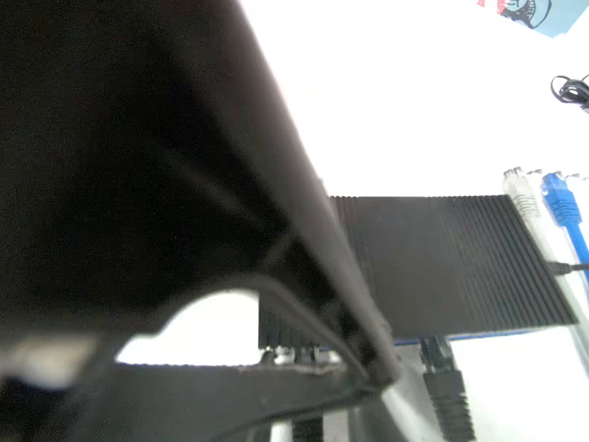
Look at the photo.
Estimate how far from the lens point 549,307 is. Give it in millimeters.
Roughly 106 mm.
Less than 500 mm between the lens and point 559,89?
yes
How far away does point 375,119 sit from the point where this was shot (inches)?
It's roughly 7.8 in from the lens.
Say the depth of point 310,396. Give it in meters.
It's 0.058 m away.
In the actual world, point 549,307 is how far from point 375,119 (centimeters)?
It's about 15.6 cm.
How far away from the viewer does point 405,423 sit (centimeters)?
About 10.5 cm.
